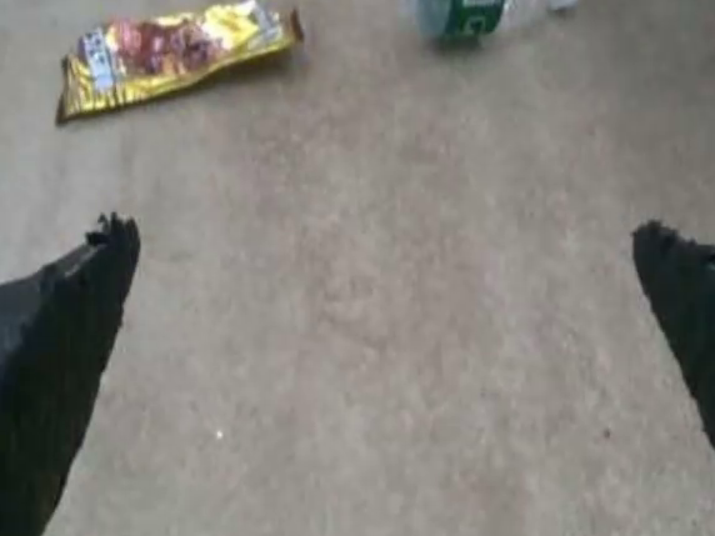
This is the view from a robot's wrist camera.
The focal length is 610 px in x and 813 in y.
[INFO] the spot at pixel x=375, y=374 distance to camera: 38 cm
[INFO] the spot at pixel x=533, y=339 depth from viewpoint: 39 cm
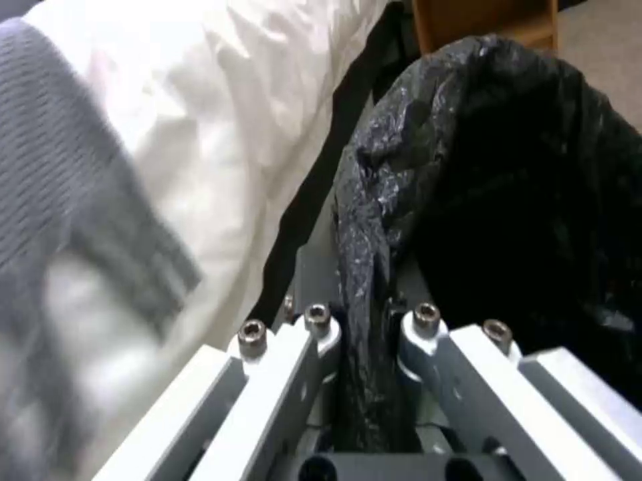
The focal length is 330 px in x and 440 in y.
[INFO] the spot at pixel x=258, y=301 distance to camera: 41 cm
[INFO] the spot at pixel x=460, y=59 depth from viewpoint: 12 cm
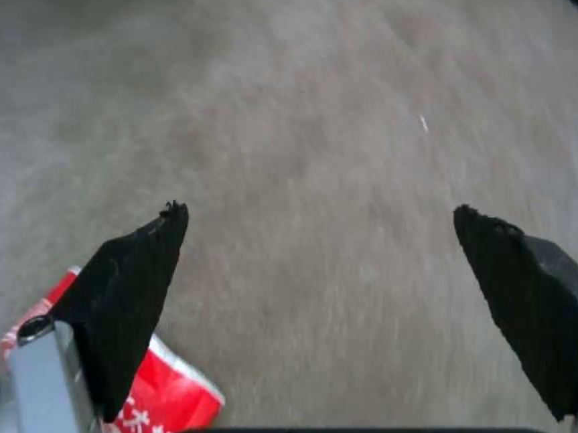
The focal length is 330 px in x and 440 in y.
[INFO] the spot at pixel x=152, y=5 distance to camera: 45 cm
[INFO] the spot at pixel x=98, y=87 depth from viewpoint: 38 cm
